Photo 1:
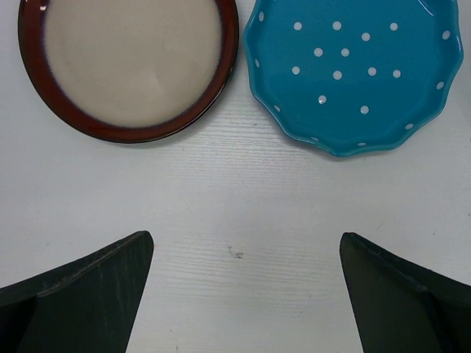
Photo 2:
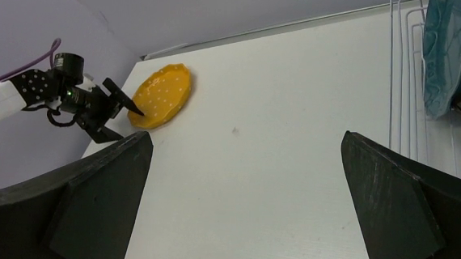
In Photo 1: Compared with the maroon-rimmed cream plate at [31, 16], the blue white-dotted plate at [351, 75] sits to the right in the photo.
